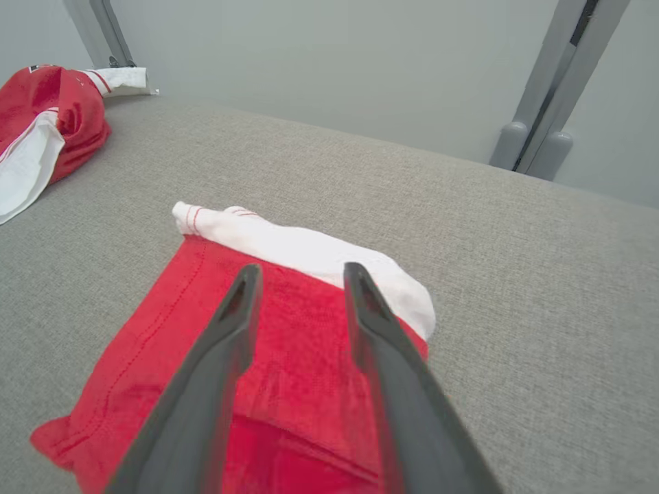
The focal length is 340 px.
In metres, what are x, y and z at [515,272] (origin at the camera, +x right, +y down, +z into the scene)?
(0.123, 0.017, 0.240)

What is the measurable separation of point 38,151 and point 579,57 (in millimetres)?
703

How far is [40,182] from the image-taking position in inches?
11.41

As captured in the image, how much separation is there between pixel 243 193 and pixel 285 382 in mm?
188

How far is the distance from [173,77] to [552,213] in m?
0.94

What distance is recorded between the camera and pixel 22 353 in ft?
0.65

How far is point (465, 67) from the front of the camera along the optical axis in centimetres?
58.6

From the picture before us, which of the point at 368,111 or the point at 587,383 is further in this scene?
the point at 368,111

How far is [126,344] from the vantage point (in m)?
0.17

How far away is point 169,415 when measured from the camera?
0.194 feet

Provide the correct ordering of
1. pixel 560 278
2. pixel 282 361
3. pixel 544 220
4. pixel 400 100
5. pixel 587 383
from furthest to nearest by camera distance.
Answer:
pixel 400 100 > pixel 544 220 > pixel 560 278 > pixel 587 383 > pixel 282 361

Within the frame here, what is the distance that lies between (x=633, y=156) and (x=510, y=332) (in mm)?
557

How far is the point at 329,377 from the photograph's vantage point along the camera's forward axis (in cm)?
14.6

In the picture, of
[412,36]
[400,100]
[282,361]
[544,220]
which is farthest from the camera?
[400,100]

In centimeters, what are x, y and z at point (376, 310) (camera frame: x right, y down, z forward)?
(1.2, 1.7, 9.3)

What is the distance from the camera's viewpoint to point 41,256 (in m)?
0.25

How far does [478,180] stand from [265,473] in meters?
0.29

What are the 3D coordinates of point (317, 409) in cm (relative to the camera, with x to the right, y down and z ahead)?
(-0.5, 6.7, 13.9)

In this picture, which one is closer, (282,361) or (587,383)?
(282,361)

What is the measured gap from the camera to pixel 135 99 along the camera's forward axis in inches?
17.73

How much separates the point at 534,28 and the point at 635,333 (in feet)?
1.61

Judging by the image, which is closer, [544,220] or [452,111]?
[544,220]

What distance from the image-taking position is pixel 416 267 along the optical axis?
23.9 cm
